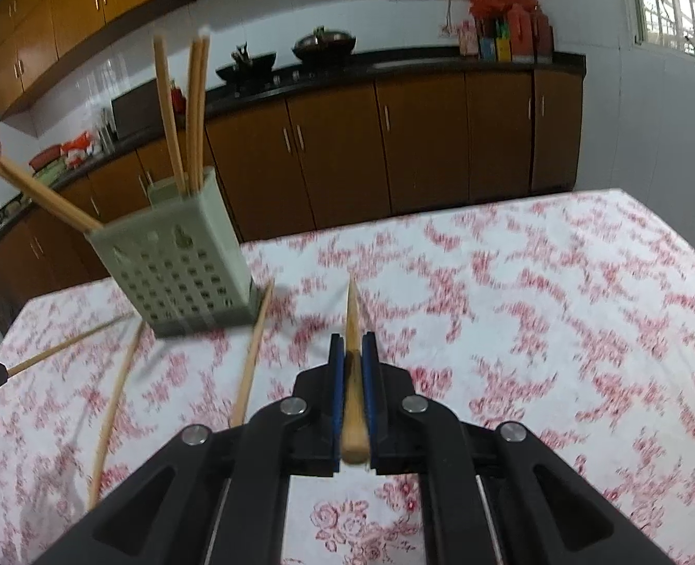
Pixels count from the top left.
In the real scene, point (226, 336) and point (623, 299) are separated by 40.6 centimetres, point to point.
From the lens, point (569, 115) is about 121.8 centimetres away.
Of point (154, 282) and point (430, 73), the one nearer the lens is point (154, 282).
